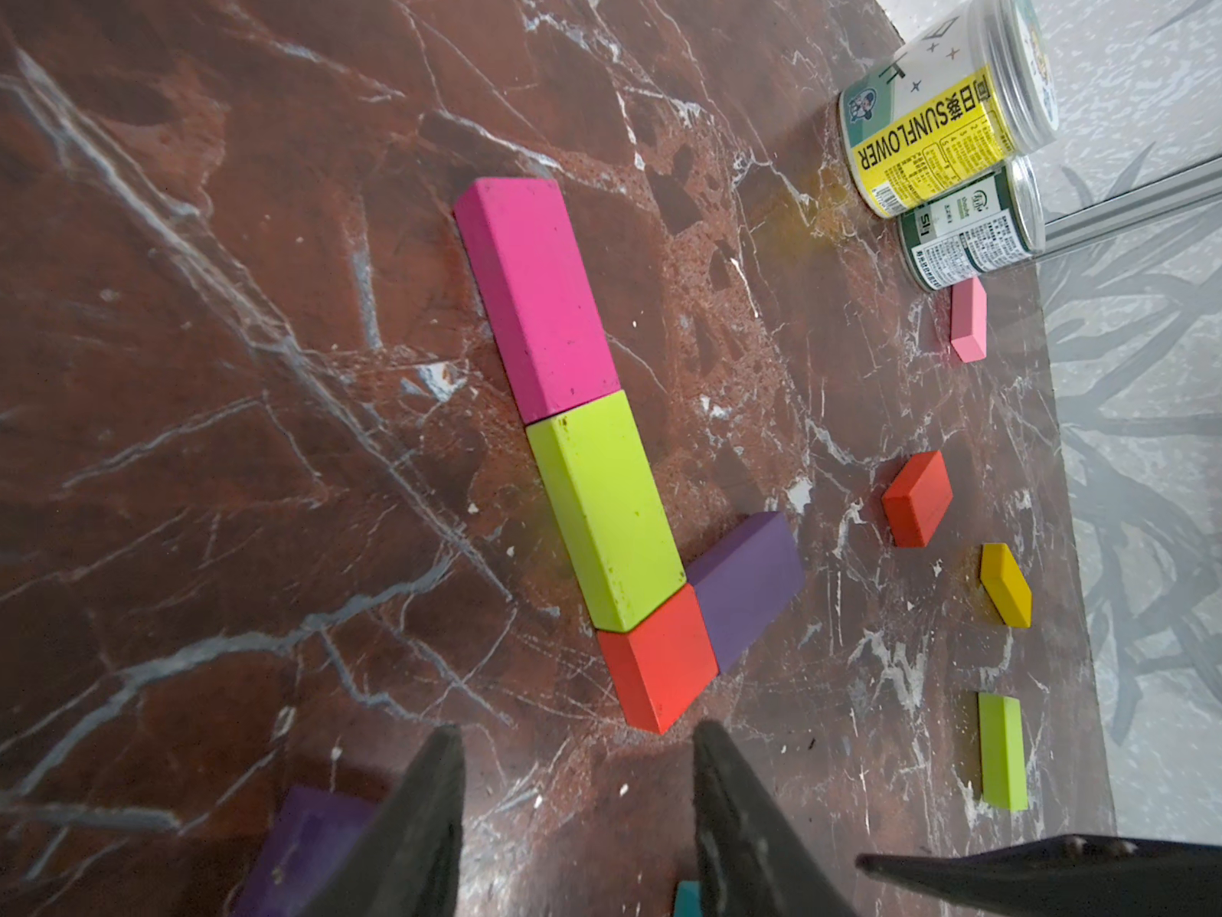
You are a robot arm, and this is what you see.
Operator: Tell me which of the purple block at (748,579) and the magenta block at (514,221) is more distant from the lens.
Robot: purple block
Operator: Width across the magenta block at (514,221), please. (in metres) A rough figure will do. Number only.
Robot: 0.03
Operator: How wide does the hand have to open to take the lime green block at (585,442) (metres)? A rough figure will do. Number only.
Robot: 0.03
